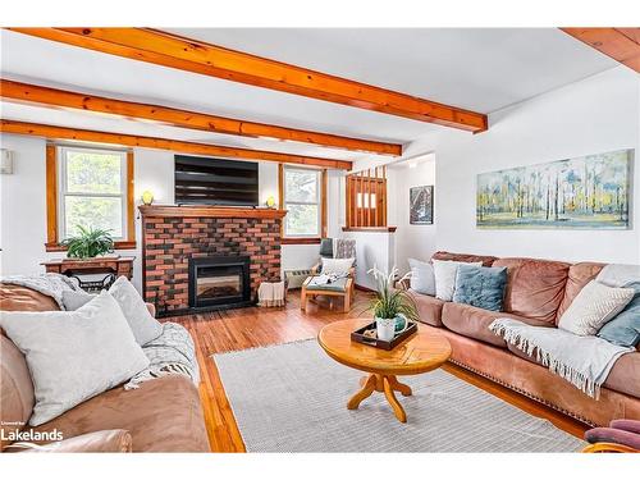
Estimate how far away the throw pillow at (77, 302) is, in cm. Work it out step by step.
Endpoints: (62, 295), (96, 295)
Real size ≈ 18.9 cm
Size in pixels = 96 − 62 = 34 px
Focal length ≈ 320 px
Depth = focal length × real size ÷ size in pixels = 320 × 18.9 ÷ 34 = 177.9 cm
